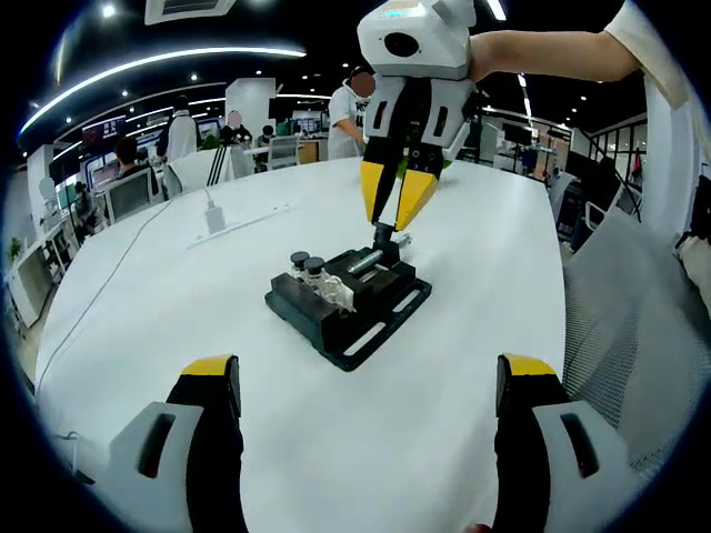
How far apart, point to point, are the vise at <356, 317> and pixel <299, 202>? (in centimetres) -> ~44.6 centimetres
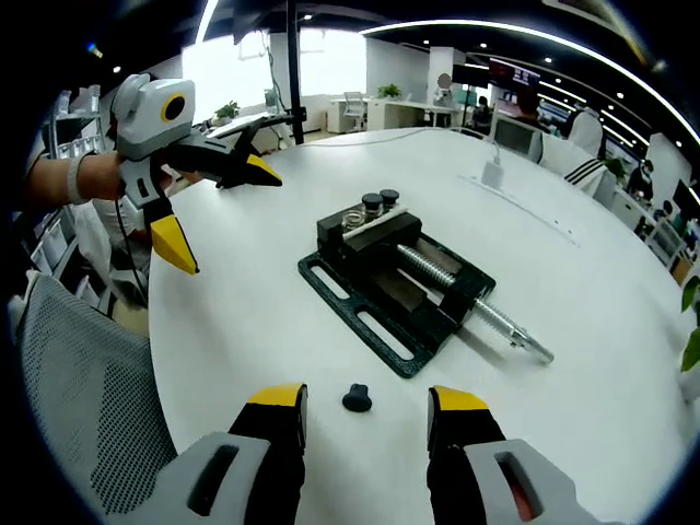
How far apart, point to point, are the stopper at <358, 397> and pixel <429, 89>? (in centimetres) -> ~531.5 centimetres
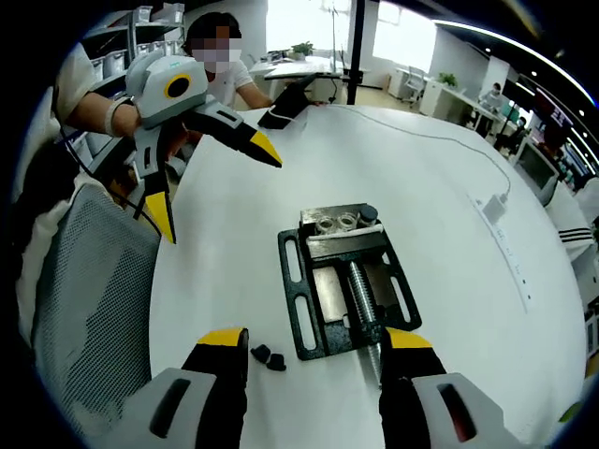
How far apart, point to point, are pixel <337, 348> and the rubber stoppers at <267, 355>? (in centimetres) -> ~6.6 centimetres
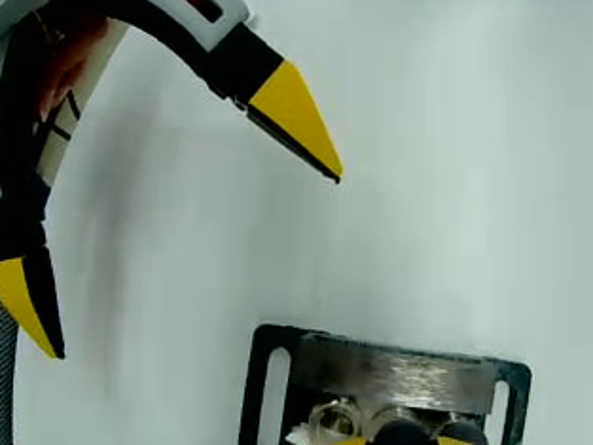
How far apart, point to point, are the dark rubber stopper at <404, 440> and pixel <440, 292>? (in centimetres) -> ~9.1 centimetres
